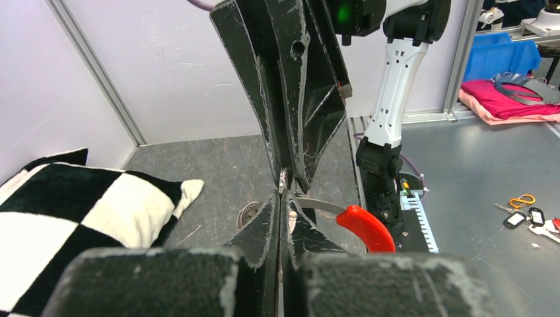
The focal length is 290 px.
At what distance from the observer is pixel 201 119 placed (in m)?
0.945

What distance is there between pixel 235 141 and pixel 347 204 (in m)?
0.429

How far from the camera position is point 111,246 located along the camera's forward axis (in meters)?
0.515

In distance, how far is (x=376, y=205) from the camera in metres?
0.621

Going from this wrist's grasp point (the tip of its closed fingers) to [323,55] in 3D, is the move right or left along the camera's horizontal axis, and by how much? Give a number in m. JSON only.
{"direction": "right", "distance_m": 0.028}

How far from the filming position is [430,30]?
17.68 inches

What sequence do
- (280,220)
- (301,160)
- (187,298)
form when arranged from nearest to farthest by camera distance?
1. (187,298)
2. (280,220)
3. (301,160)

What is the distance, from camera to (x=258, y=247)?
7.6cm

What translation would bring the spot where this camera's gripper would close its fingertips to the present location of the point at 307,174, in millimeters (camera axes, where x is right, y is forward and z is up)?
(15, 16, 10)

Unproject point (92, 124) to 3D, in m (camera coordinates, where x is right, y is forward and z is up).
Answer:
(-0.565, 0.833, 0.103)

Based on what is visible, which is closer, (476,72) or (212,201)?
(212,201)

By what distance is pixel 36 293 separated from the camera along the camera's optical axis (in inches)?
16.11

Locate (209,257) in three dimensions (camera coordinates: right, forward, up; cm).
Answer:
(-0.9, 3.3, -1.1)

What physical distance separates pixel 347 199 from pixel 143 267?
0.659m

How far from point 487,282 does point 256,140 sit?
66.2 centimetres

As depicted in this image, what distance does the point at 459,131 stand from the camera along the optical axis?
781 millimetres

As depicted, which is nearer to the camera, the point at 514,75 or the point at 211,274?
the point at 211,274

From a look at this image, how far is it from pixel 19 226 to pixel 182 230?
29.0 cm

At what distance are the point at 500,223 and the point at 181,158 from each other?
0.831 metres

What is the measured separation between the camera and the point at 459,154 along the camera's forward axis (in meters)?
0.715

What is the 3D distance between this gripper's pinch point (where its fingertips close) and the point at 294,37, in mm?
91

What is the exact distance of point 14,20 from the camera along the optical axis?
2.111ft

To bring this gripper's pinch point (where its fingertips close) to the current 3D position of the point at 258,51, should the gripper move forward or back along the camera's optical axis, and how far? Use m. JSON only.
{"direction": "forward", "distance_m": 0.027}

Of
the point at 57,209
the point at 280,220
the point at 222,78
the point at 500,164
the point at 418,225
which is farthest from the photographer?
the point at 222,78

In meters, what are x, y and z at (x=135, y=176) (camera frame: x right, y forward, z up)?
(-0.328, 0.623, -0.036)

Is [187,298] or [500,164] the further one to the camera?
[500,164]

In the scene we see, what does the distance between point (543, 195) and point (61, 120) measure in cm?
114.6
